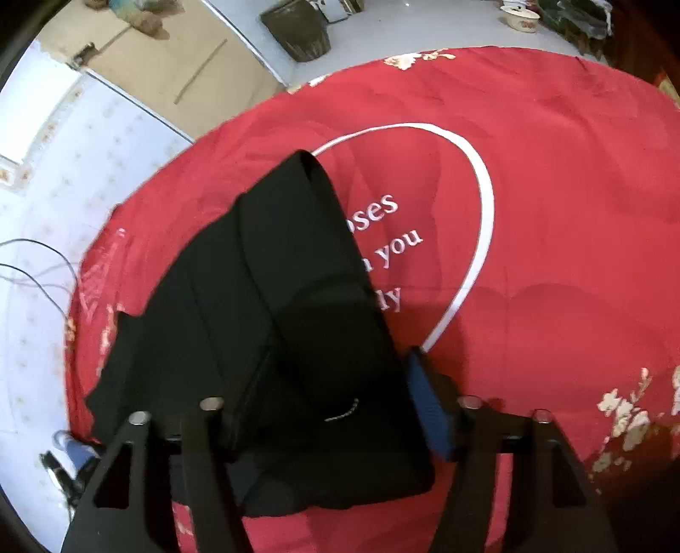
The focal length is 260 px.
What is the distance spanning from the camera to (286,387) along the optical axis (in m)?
0.123

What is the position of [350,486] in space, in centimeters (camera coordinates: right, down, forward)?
(0.6, 10.1, 10.2)

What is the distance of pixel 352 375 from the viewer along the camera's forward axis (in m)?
0.113

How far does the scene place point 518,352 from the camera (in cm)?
9.7

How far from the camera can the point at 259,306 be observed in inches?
5.37

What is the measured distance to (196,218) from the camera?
0.224 m

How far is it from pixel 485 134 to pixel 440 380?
145 millimetres

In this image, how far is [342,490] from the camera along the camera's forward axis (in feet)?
0.337

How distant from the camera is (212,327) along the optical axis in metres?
0.151

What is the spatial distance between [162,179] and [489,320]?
486 millimetres

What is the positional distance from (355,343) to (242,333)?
68 mm

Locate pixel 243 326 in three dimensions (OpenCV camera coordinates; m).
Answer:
(-0.054, 0.024, 0.141)

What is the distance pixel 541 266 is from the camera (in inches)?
3.90

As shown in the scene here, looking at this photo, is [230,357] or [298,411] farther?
[230,357]

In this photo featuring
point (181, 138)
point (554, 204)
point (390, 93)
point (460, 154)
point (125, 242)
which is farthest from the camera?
point (181, 138)

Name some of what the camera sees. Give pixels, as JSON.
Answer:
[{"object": "bin", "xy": [297, 34]}, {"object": "pants", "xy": [276, 277]}]

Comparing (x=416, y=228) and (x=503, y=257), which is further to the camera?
(x=416, y=228)

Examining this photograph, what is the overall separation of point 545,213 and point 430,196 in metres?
0.067
